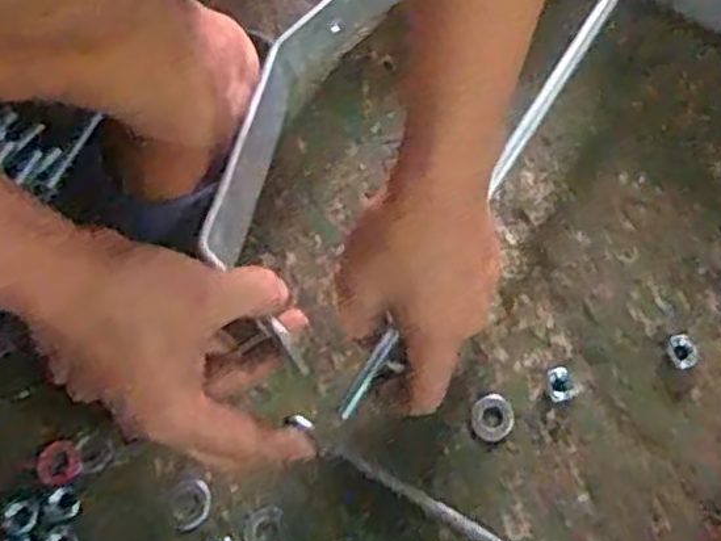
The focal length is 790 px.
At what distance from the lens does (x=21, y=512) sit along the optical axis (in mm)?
525

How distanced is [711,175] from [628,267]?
9.2 centimetres

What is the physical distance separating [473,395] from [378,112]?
8.21 inches

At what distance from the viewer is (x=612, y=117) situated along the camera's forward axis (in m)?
0.54

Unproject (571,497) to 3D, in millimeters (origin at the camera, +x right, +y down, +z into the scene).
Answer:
(128, 131, 483)

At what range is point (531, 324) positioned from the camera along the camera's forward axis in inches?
20.12

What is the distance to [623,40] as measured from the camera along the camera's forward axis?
1.802 ft

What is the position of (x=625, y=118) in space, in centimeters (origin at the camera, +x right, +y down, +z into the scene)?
(19.3, -10.9, 53.8)

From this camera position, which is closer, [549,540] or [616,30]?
[549,540]

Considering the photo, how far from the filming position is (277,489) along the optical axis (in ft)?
1.67

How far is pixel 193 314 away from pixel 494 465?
8.05 inches

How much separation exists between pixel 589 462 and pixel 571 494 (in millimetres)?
20

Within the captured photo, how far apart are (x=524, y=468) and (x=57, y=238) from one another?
0.939 ft

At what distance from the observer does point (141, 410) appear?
41.2 cm

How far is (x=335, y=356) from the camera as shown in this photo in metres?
0.53

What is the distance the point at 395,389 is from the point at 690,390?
182 mm

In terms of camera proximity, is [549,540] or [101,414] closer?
[549,540]

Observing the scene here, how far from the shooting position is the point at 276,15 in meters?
0.61

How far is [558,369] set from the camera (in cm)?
49.5

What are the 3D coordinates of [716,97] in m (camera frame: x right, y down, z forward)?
(0.261, -0.124, 0.529)
